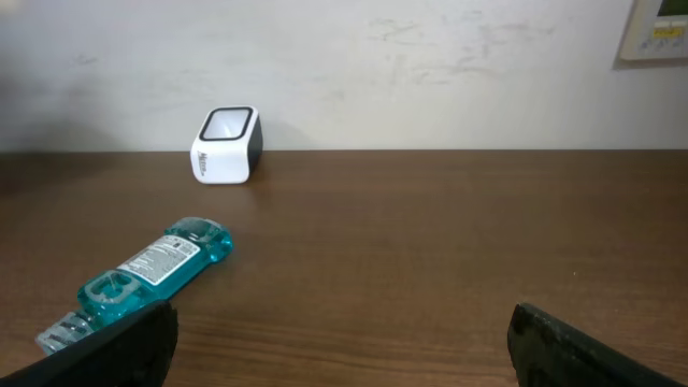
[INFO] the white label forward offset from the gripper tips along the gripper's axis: 8.1in
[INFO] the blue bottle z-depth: 12.3in
